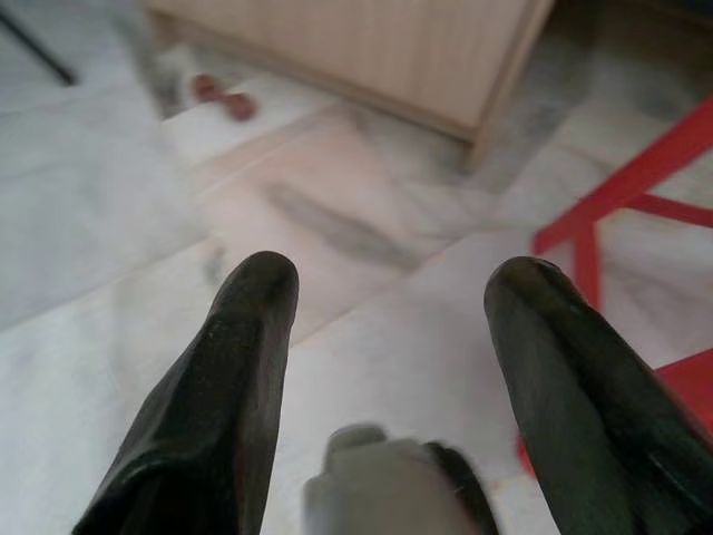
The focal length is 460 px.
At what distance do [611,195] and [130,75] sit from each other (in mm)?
773

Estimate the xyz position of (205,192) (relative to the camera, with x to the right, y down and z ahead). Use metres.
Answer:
(-0.229, -0.109, 0.657)

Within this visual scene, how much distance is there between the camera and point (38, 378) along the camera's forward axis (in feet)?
1.742

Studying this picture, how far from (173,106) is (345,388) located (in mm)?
544

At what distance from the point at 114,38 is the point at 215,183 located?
1.281 ft

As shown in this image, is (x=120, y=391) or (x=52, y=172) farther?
(x=52, y=172)

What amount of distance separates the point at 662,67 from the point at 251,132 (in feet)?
2.550

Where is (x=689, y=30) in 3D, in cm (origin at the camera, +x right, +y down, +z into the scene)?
(65.0, -47.0, 88.8)

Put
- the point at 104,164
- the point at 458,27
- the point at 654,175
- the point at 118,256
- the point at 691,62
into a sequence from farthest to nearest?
1. the point at 691,62
2. the point at 104,164
3. the point at 118,256
4. the point at 458,27
5. the point at 654,175

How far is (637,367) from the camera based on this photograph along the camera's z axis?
0.064 meters

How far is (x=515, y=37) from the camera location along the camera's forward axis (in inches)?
19.00

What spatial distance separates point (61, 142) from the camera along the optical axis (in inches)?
28.85

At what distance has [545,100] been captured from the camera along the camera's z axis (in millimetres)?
804

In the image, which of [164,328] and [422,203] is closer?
[164,328]

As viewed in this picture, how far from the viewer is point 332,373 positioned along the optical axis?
55.4 centimetres

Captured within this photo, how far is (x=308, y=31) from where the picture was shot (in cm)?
59.7

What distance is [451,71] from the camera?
0.553 meters

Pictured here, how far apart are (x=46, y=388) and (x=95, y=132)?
42.7 cm

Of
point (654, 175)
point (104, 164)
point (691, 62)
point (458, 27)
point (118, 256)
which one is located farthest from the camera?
point (691, 62)

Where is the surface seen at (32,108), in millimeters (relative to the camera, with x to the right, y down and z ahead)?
(-561, -270, 757)

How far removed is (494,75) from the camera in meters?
0.532

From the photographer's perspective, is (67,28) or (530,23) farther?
(67,28)

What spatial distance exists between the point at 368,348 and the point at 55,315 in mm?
400
